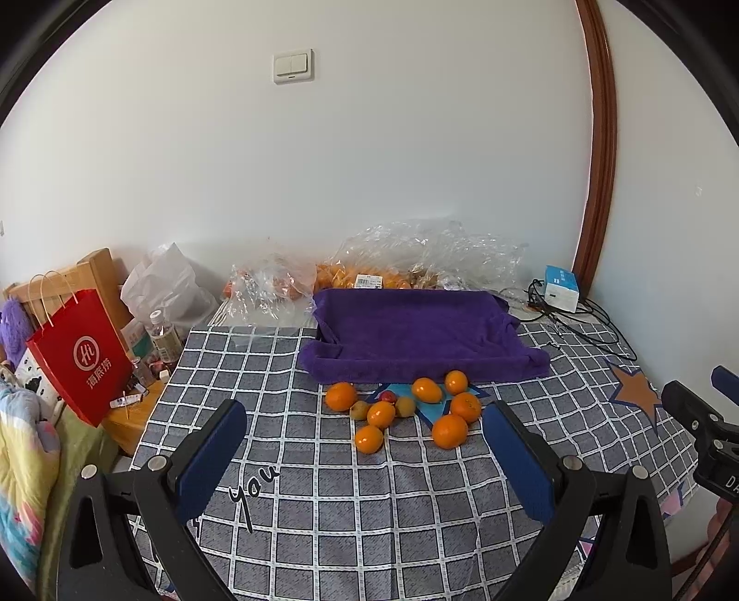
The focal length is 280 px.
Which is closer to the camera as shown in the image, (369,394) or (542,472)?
(542,472)

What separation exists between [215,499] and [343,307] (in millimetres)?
389

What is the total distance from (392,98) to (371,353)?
0.535 meters

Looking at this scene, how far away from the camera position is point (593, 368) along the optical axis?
0.389m

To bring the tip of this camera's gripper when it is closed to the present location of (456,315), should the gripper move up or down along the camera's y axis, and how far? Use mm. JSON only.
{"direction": "up", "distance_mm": 43}

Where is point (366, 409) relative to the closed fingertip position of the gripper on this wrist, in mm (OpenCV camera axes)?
(3, 74, 206)

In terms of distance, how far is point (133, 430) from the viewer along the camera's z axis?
46.3 cm

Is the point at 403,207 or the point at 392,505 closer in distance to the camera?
the point at 392,505

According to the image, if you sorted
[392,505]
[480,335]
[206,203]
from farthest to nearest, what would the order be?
1. [206,203]
2. [480,335]
3. [392,505]

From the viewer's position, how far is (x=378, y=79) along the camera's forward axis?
1.469 ft

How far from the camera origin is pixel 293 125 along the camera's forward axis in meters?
0.503

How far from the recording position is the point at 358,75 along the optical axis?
17.42 inches

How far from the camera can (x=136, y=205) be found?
1.842ft

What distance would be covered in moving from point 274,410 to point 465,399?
24.7 centimetres

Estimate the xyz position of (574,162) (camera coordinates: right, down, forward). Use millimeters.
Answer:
(565, -424, 519)

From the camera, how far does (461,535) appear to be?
0.209 m

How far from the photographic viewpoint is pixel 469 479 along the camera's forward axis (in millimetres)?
265

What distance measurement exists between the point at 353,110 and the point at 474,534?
28.91 inches

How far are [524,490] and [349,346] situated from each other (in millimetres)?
391

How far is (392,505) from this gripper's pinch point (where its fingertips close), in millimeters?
192

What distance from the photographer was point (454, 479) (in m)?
0.266

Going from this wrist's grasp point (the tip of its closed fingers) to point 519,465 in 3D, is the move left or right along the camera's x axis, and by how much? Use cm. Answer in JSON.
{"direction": "right", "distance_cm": 5.2}

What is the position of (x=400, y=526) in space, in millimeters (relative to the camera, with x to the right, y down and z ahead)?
(34, 202, 223)

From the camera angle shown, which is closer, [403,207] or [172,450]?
[172,450]

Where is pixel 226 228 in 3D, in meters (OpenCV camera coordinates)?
(-0.348, -0.230, 0.626)

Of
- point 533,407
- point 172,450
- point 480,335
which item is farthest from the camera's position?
point 480,335

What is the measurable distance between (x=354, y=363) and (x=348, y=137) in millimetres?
479
